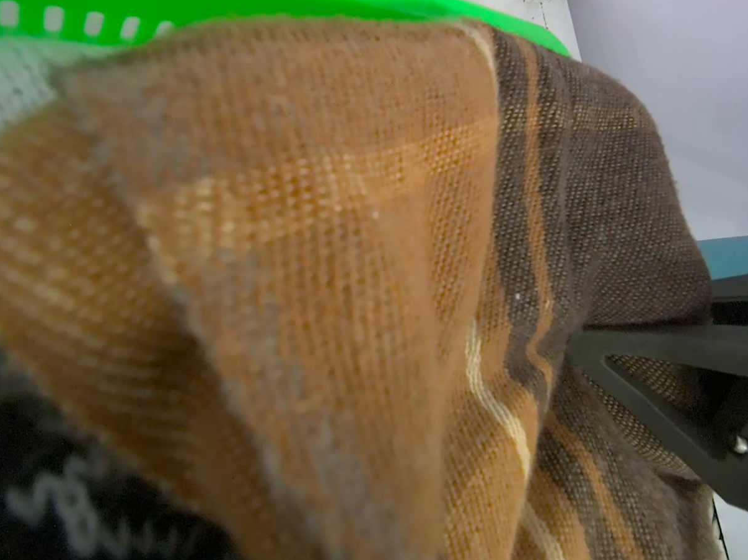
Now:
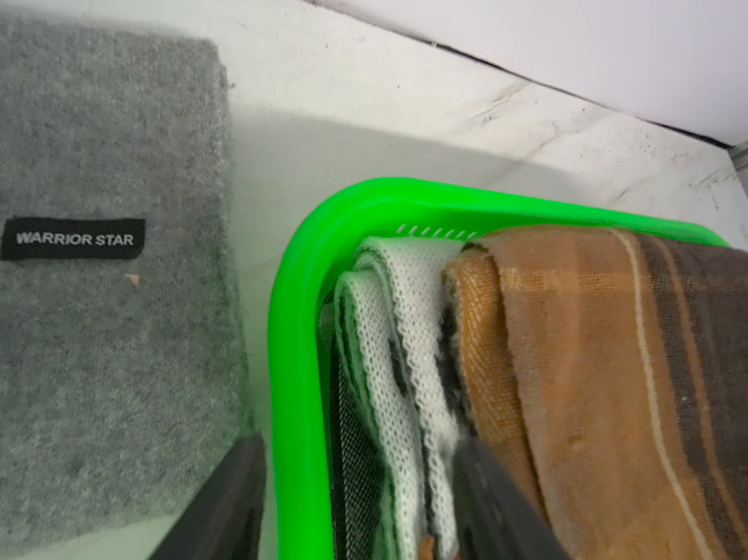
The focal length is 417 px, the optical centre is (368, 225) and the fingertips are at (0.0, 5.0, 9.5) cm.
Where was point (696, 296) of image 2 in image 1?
[557, 136]
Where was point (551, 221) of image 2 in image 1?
[348, 11]
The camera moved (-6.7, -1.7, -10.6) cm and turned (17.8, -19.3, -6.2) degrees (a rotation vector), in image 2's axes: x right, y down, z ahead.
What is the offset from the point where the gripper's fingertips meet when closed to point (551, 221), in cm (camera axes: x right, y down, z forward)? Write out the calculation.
Same point in image 1: (348, 11)
Lens distortion: small, but non-square pixels can throw off triangulation
Depth by eye: about 23.3 cm
Right of the camera = (x - centre x) * depth / focal length = (551 - 368) * 23.3 / 417 = 10.2 cm
Down from the camera = (y - centre y) * depth / focal length = (221 - 225) * 23.3 / 417 = -0.2 cm
From the fingertips = (right, down, depth) - fingertips = (10.2, -0.2, 23.3) - (0.0, 5.0, 9.5) = (10.2, -5.2, 13.8) cm
Is that point where the fingertips would close? no
